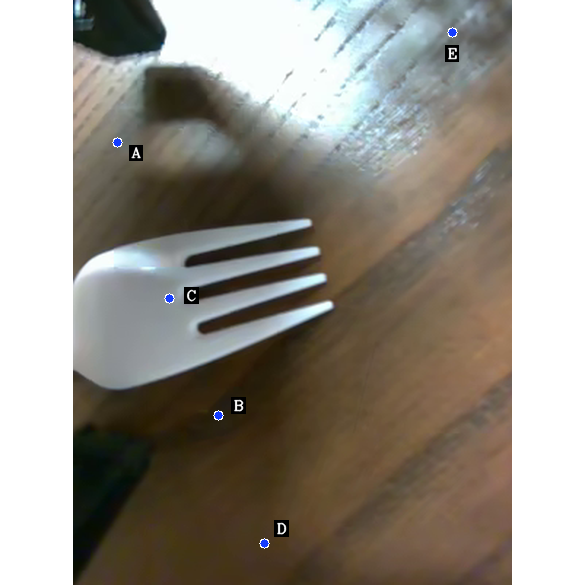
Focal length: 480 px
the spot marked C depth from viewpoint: 9.5 centimetres.
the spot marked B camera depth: 9.6 centimetres.
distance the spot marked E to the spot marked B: 8.4 centimetres.
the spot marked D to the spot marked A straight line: 8.7 centimetres.
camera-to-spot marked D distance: 9.3 centimetres.
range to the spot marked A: 10.2 centimetres.
